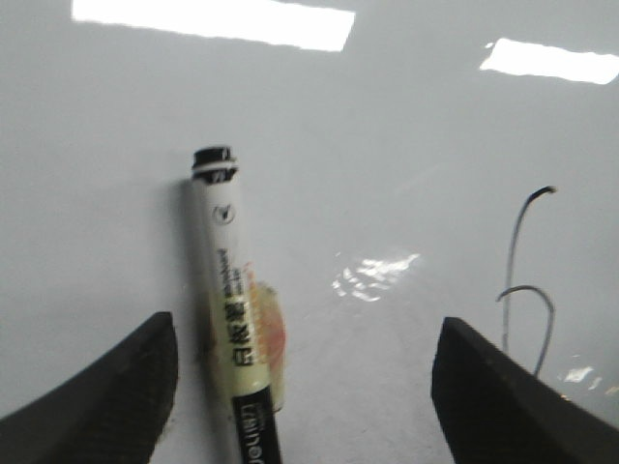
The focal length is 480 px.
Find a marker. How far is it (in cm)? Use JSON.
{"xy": [242, 347], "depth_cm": 15.7}
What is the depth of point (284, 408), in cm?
18.6
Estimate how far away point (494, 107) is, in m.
0.24
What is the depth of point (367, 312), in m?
0.20
